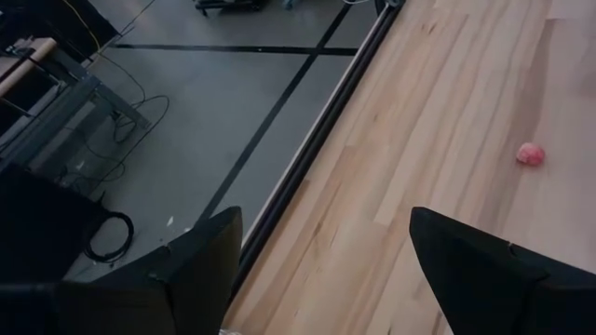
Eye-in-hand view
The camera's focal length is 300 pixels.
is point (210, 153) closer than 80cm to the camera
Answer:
nope
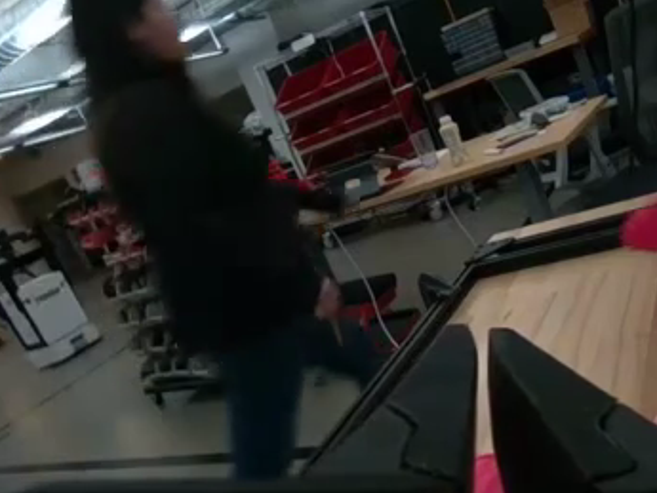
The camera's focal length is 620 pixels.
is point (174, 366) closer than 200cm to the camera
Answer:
nope
